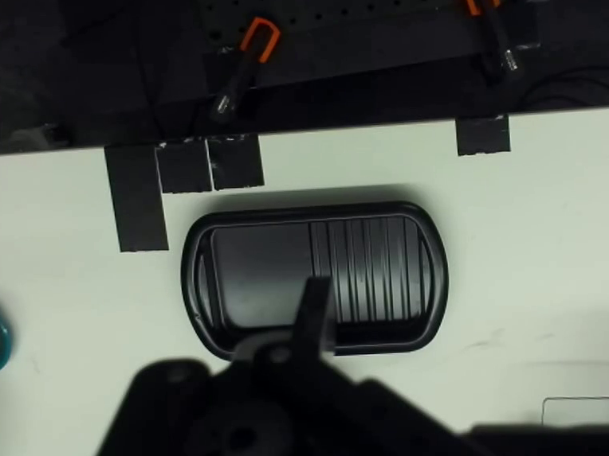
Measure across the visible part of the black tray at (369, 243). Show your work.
Physical size: about 26.1 cm
Edges: (183, 289), (447, 274)
Size in the image = sqrt((447 - 183)^2 + (289 - 274)^2) = 264 px
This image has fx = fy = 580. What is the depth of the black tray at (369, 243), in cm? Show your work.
Distance from the camera = focal length * physical size / size in the image = 580 * 26.1 / 264 = 57.3 cm
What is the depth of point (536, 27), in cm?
52.5
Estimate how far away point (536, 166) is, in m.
0.56
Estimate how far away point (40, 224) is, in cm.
59.6
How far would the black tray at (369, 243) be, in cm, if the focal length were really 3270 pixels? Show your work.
Distance from the camera = focal length * physical size / size in the image = 3270 * 26.1 / 264 = 323.3 cm
